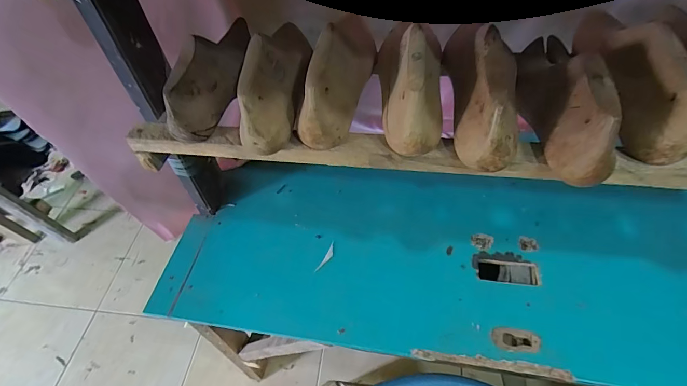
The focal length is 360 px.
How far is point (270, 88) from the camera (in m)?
0.382
